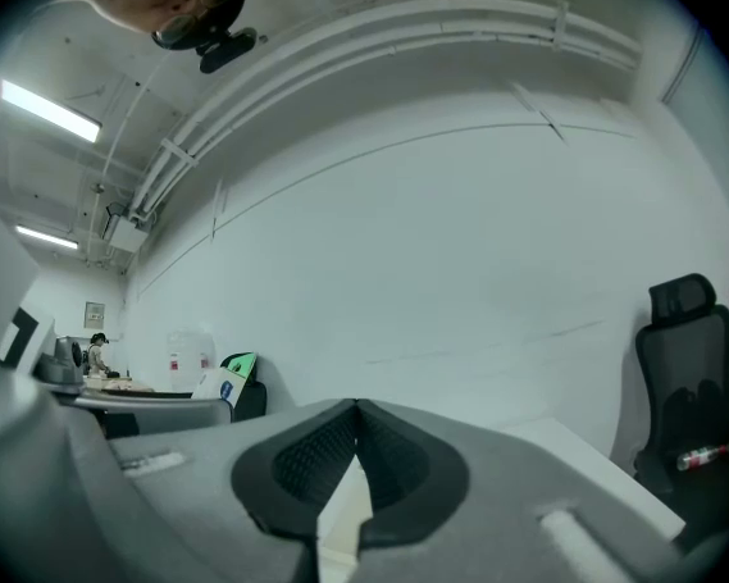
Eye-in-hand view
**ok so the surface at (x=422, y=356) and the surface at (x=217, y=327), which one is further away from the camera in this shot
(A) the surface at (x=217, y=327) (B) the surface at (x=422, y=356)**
A

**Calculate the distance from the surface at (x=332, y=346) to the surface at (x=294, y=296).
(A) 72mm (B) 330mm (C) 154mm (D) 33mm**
B

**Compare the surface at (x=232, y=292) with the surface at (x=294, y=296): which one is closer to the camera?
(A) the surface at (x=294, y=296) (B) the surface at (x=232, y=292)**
A

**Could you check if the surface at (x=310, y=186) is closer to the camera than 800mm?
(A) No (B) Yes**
A

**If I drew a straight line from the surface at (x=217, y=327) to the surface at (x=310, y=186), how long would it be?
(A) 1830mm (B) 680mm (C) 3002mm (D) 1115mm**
D

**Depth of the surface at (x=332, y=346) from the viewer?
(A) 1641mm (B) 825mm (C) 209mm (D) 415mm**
B

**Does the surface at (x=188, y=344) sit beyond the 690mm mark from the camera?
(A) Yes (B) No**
A

